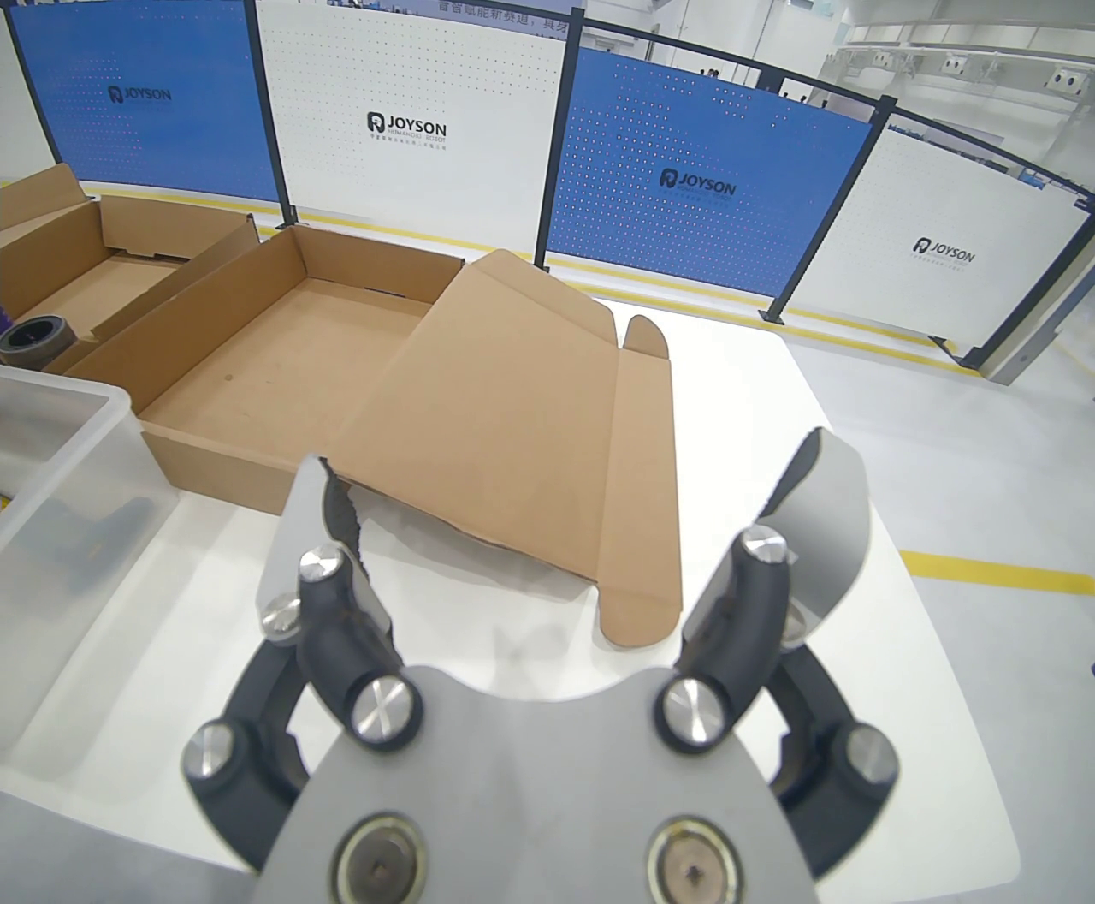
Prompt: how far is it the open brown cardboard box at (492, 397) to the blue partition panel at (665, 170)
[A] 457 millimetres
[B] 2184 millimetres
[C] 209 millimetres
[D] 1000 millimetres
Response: [B]

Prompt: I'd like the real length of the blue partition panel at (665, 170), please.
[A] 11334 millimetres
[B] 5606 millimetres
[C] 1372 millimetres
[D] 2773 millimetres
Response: [C]

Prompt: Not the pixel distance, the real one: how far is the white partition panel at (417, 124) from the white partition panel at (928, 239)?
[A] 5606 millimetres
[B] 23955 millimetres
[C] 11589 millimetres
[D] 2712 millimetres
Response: [D]

